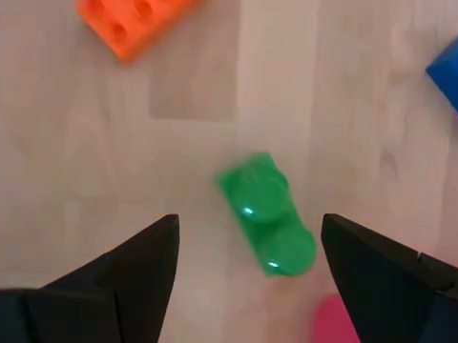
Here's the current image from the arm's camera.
When the orange block @ (135, 19) is pulled away from the green block @ (264, 226), which side of the orange block @ (135, 19) goes last, left or right?
A. right
B. left

A.

Should a gripper that must stay clear of the green block @ (264, 226) avoid moving left from the orange block @ (135, 19), as seen by the camera?
A. no
B. yes

A.

Cropping away the upper part of the picture bit by bit, which of the green block @ (264, 226) or the orange block @ (135, 19) is the last to remain?
A. the green block
B. the orange block

A.

If objects in the photo were listed from top to bottom, which of the orange block @ (135, 19) or the green block @ (264, 226) would come earlier?
A. the orange block
B. the green block

A.

